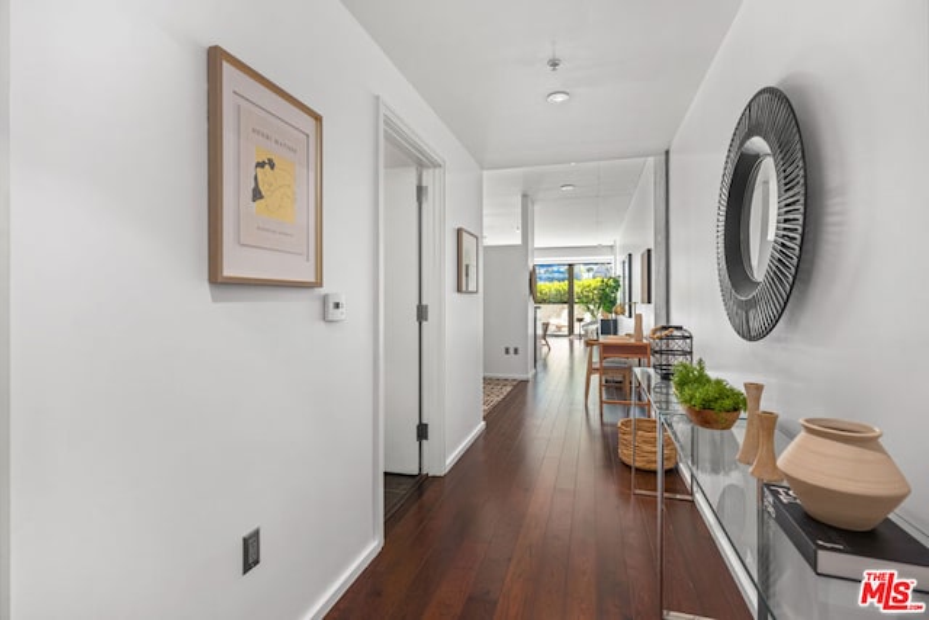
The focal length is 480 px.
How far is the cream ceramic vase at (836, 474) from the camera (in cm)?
81.5
